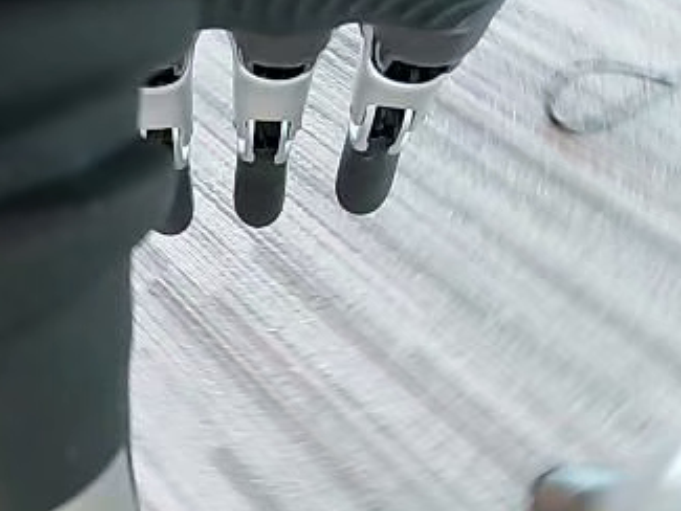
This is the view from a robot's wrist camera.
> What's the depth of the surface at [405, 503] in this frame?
50.4 centimetres
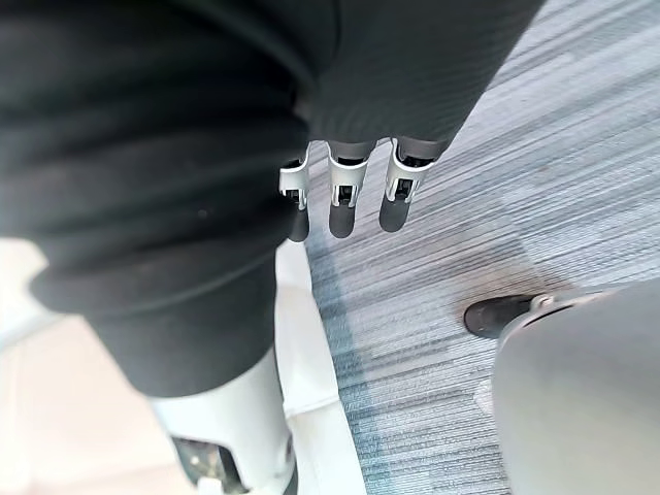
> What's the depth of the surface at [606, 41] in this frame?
50.2 centimetres
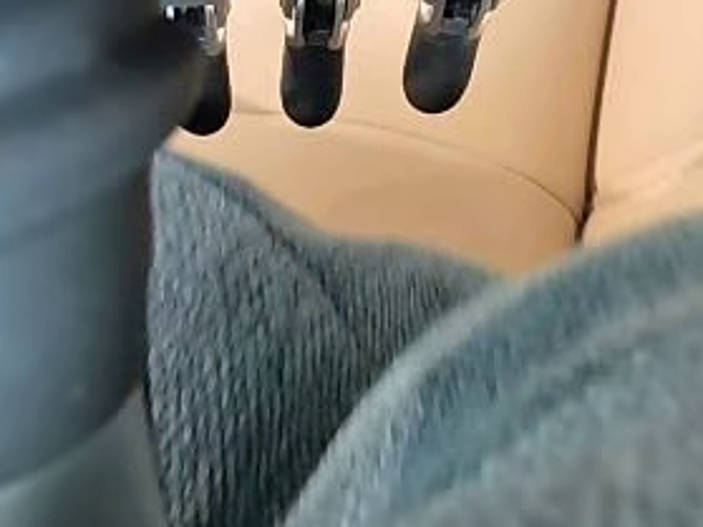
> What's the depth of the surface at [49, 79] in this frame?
5.1 centimetres
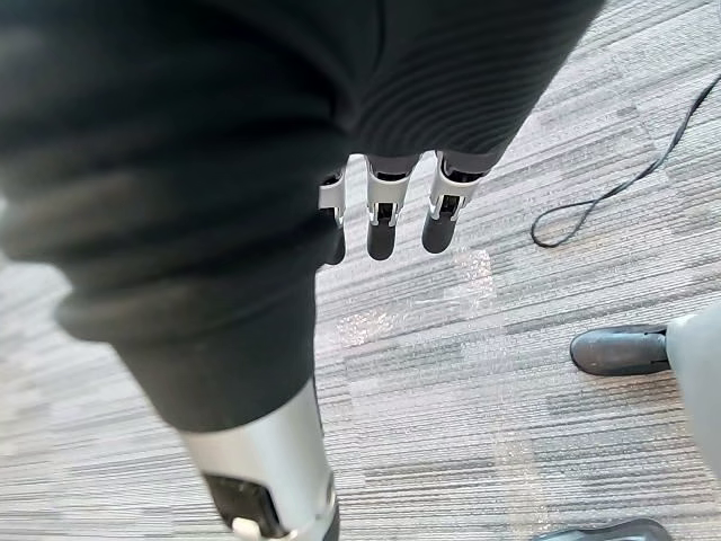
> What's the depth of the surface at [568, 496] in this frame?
48.1 centimetres
